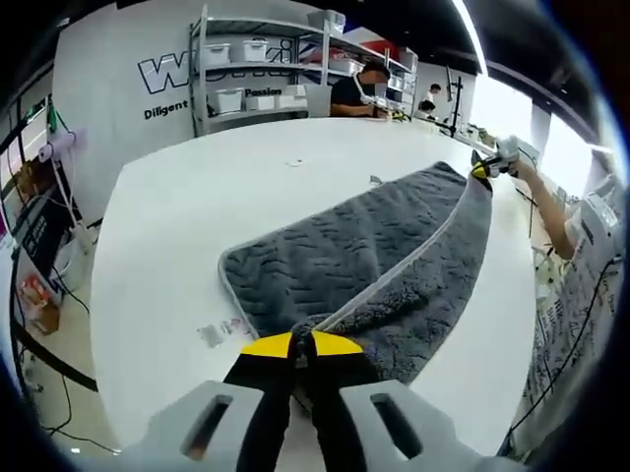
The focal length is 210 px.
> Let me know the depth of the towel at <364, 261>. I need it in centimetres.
approx. 23.5 cm
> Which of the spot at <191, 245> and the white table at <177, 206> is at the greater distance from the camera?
the white table at <177, 206>
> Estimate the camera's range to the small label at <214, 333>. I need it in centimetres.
approx. 17.3 cm
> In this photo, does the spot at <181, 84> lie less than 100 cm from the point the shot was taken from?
nope
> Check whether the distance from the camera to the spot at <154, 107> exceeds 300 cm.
nope
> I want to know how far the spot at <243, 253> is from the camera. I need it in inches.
approx. 9.6 in
